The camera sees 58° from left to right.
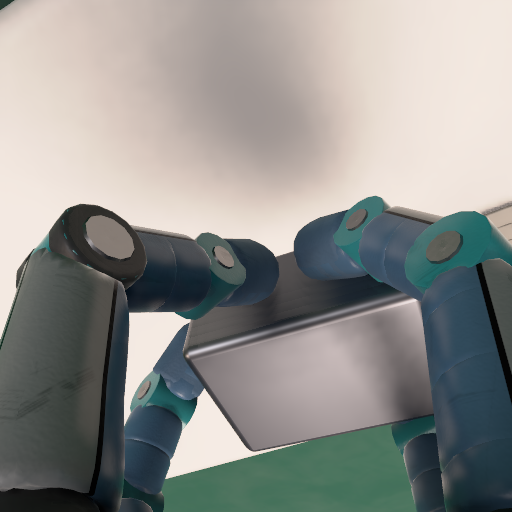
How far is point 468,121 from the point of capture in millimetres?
171

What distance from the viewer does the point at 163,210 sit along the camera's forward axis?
197mm

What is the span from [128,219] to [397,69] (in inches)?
4.77

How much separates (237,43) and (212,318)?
0.097 m

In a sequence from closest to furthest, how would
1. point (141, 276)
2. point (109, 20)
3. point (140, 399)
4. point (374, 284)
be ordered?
point (141, 276)
point (374, 284)
point (140, 399)
point (109, 20)

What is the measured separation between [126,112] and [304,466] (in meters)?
0.296

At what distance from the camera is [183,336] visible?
13.2cm

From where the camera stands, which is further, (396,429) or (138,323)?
(138,323)

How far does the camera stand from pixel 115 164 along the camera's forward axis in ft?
0.610

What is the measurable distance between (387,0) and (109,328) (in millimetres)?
142

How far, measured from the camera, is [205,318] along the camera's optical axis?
121mm

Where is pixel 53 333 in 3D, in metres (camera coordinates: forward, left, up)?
(0.056, 0.024, -0.009)

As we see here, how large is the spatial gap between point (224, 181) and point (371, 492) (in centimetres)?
30.7

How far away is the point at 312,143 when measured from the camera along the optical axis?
17.8 centimetres

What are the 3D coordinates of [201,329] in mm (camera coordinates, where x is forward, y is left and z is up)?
(118, 14, -19)

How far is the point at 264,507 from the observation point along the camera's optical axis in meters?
0.394

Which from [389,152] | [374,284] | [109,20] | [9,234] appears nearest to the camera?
[374,284]

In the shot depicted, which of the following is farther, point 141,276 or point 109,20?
point 109,20

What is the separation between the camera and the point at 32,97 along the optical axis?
0.172m

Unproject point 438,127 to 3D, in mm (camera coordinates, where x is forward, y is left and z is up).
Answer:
(172, -68, 48)

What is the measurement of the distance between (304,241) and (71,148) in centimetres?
11.8

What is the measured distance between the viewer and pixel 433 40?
156 mm

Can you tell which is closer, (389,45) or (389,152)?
(389,45)
